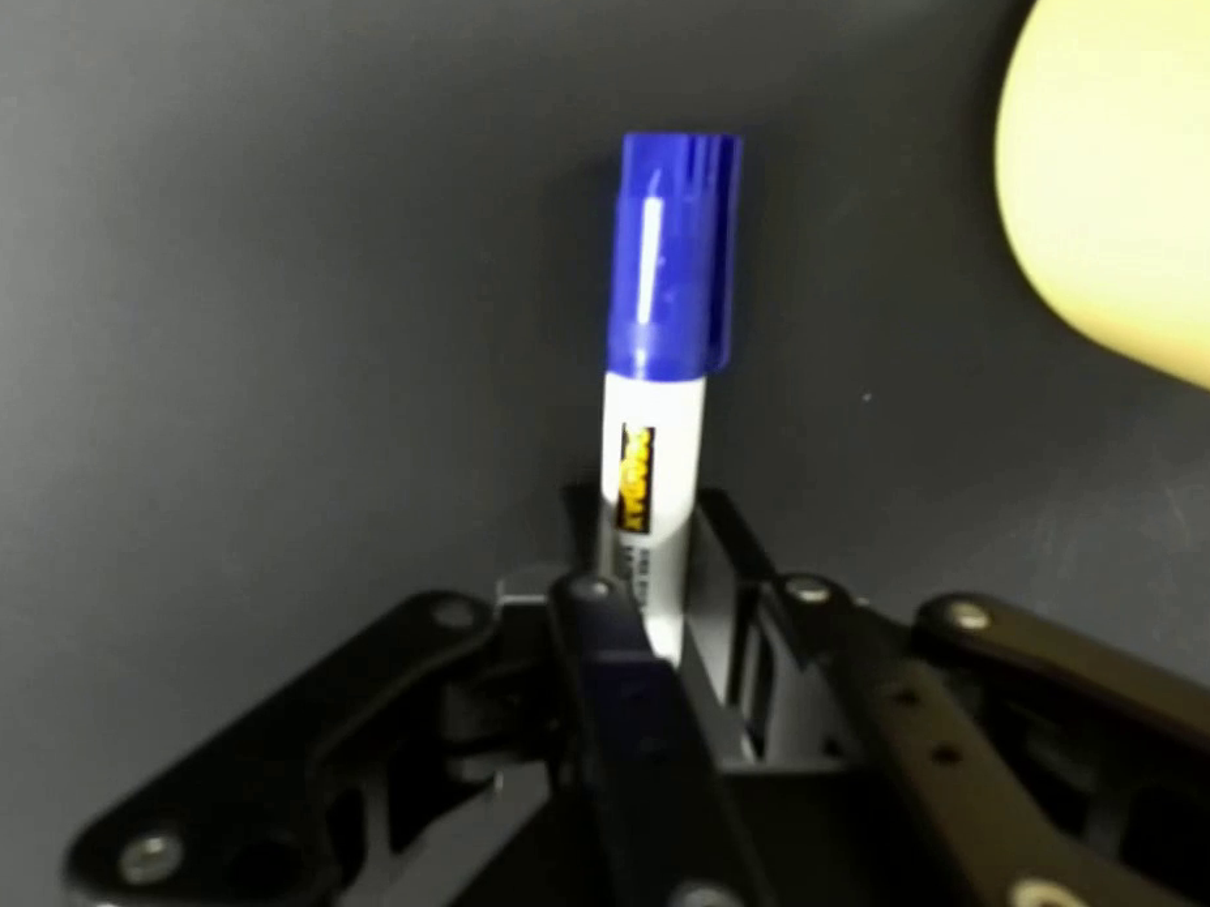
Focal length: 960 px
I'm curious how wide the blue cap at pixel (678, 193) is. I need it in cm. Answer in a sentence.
The true width of the blue cap at pixel (678, 193) is 1.9 centimeters.
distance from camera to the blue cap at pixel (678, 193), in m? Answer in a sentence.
In this image, the depth of the blue cap at pixel (678, 193) is roughly 0.141 meters.
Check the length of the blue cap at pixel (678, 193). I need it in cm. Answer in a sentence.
At its longest, the blue cap at pixel (678, 193) measures roughly 3.7 centimeters.
